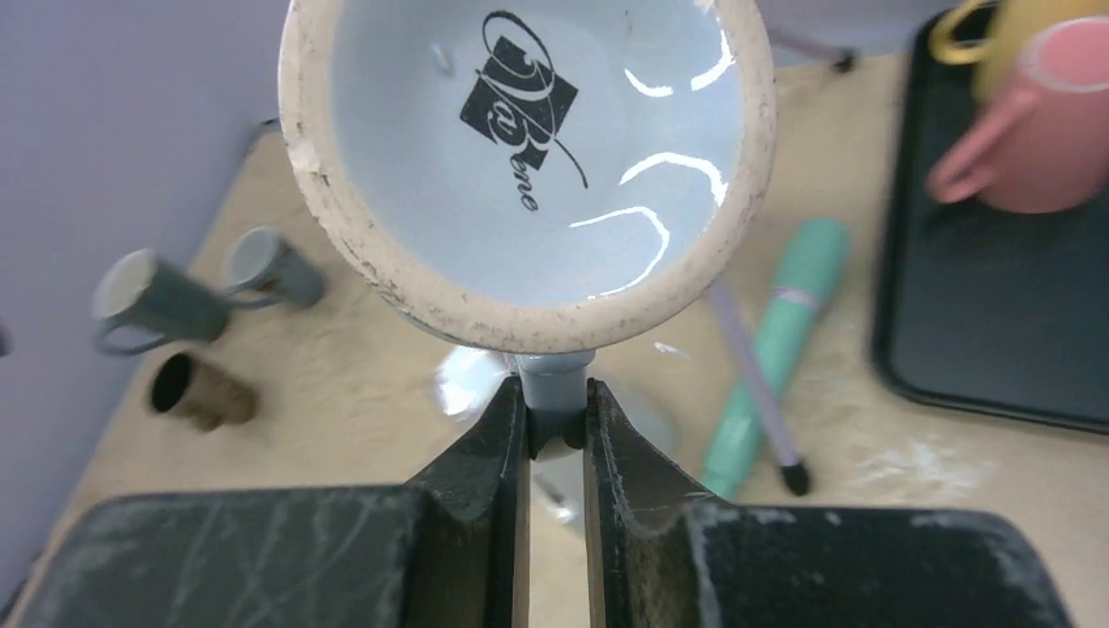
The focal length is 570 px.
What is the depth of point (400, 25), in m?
0.087
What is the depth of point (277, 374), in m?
0.629
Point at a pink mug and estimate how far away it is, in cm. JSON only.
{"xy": [1025, 160], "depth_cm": 36.1}
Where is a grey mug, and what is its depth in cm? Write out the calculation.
Position in the image: (267, 268)
Opposite edges: (274, 228), (274, 302)
Apparent size = 302 - 228 = 74 px
Real size: about 8.0 cm
Distance from the camera = focal length * real size / apparent size = 570 * 8.0 / 74 = 61.6 cm
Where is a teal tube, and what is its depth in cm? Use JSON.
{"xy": [810, 264], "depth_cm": 39.9}
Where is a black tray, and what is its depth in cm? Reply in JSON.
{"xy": [991, 313], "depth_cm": 37.8}
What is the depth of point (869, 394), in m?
0.388
